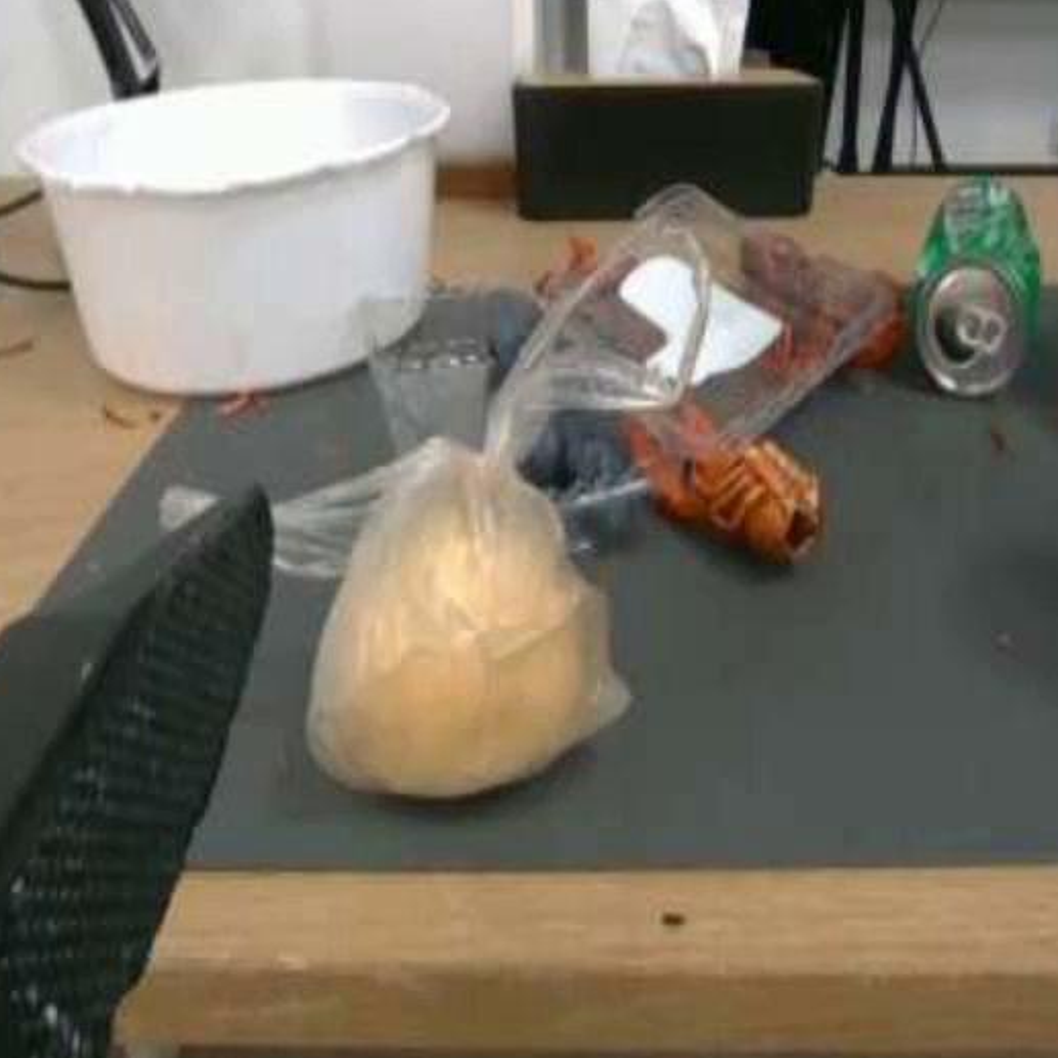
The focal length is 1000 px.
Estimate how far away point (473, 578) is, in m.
0.284
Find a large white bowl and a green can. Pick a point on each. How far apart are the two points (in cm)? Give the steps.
Large white bowl: at (232, 217), depth ≈ 47.2 cm
Green can: at (977, 305), depth ≈ 49.8 cm
Gap across the image ≈ 36.4 cm
Depth gap = 49.8 − 47.2 = 2.6 cm
Distance = √(gap across the image² + depth gap²) = √(36.4² + 2.6²) = 36.5 cm
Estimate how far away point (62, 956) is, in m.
0.078
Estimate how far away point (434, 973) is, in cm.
25.3
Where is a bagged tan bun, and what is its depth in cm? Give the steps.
Location: (465, 653)
Edge pixels: (340, 591), (627, 701)
Span in pixels = √((627 − 340)² + (701 − 591)²) = 307 px
True span ≈ 8.7 cm
Distance = focal length × true span ÷ span in pixels = 1000 × 8.7 ÷ 307 = 28.3 cm
